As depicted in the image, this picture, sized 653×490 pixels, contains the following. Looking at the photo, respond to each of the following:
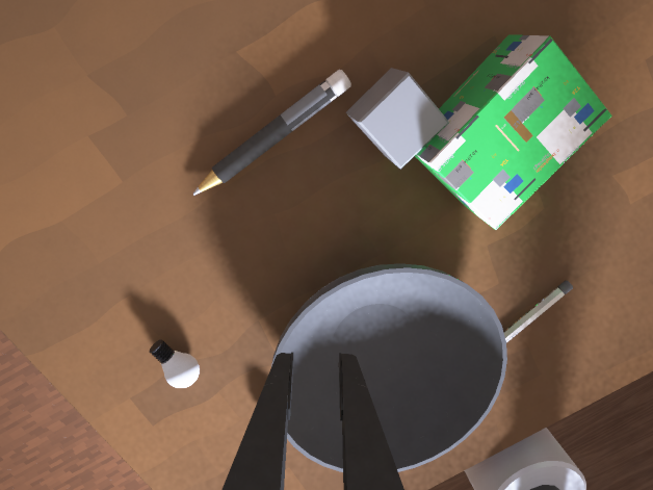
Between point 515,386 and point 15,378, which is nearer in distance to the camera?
point 515,386

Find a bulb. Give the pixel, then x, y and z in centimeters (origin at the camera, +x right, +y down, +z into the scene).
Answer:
[176, 365], at (-10.1, 8.1, 36.9)

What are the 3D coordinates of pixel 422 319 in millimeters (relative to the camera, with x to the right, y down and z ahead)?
(71, 55, 405)

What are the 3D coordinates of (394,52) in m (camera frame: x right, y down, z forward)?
(0.042, -0.118, 0.336)

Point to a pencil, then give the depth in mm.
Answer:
(538, 310), 415 mm

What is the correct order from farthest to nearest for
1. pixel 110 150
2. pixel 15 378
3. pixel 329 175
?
pixel 15 378
pixel 329 175
pixel 110 150

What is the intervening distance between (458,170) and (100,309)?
0.815 feet

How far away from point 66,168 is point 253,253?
126 mm

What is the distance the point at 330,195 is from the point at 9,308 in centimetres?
22.2

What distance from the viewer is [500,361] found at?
1.231 feet

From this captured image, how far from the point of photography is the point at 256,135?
0.33 m

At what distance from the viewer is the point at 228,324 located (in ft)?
1.27

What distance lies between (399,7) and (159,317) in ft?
0.83

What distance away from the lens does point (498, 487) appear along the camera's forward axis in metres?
0.47

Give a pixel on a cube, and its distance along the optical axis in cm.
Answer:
(397,117), 31.1 cm

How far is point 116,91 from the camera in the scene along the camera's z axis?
31.9 cm

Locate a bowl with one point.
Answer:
(402, 357)

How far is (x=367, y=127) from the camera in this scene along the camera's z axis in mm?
311

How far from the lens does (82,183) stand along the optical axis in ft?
1.10

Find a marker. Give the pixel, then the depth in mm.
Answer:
(277, 130), 330 mm

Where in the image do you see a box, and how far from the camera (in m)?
(512, 126), 0.312 m

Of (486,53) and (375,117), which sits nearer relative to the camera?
(375,117)

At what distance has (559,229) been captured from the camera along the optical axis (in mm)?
401
